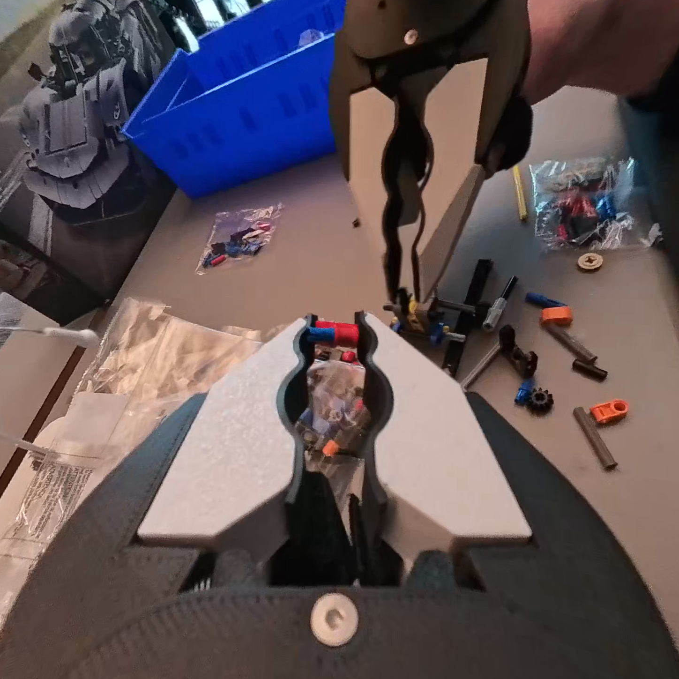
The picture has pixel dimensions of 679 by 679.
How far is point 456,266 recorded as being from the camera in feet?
0.918

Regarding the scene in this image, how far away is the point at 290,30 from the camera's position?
0.506 metres

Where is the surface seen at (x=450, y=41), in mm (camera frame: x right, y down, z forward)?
(47, -125, 166)

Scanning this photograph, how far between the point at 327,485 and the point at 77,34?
1.782 feet

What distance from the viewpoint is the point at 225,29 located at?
51.2 cm

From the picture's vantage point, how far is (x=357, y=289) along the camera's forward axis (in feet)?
0.995

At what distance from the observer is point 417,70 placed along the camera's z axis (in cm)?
18.6

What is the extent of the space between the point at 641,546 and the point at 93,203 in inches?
21.54

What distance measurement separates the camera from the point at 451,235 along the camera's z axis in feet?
0.583

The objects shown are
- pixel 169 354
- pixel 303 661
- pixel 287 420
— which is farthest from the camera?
pixel 169 354

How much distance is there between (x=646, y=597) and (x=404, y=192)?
0.637ft

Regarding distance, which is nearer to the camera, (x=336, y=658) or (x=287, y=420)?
(x=336, y=658)

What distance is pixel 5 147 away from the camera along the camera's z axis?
1.178 feet

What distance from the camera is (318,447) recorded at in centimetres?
21.7

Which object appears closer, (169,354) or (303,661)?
(303,661)

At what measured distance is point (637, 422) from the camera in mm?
183

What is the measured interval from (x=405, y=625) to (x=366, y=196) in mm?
181

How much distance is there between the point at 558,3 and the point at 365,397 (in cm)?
22.3

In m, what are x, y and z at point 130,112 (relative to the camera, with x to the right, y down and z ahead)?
(-0.260, -0.280, 0.482)

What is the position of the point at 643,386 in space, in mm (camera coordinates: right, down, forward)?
(154, 24, 191)

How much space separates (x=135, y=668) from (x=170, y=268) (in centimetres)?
43.9

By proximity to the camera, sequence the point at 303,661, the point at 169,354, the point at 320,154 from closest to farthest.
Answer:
the point at 303,661
the point at 169,354
the point at 320,154
